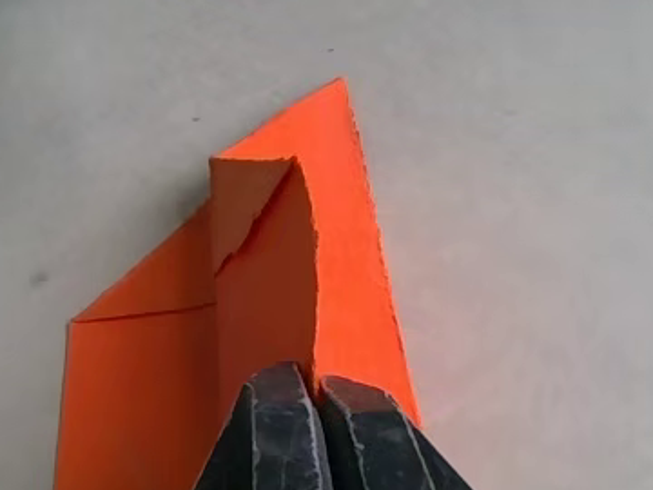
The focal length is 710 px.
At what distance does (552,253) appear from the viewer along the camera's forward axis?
0.534ft

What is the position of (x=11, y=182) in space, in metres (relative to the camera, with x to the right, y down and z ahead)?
(-0.088, -0.017, 0.194)

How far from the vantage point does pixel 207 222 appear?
0.176 metres

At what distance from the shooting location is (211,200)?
0.174 meters

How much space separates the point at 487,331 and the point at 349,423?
80 millimetres

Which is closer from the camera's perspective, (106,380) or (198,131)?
(106,380)

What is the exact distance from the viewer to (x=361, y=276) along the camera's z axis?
15.6 centimetres

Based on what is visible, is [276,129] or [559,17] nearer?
[276,129]

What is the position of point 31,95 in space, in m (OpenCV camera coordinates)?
(-0.092, -0.047, 0.219)

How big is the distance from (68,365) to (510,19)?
15.9 centimetres

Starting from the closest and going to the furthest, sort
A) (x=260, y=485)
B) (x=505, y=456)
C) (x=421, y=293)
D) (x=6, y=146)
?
(x=260, y=485)
(x=505, y=456)
(x=421, y=293)
(x=6, y=146)

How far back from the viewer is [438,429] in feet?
0.447

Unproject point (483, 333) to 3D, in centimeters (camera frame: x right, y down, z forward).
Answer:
(3.2, 1.9, 15.0)

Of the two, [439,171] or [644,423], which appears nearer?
[644,423]

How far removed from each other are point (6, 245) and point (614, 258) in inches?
5.76

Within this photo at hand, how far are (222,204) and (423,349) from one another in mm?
56

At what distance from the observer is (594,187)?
17.4 centimetres

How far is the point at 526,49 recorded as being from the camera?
210 mm

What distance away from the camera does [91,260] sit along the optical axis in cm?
17.3

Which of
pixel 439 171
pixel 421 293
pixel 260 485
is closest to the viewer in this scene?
pixel 260 485

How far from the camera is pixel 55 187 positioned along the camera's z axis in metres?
0.191

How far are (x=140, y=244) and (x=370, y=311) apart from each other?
6.2 centimetres

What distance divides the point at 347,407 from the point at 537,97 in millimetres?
140
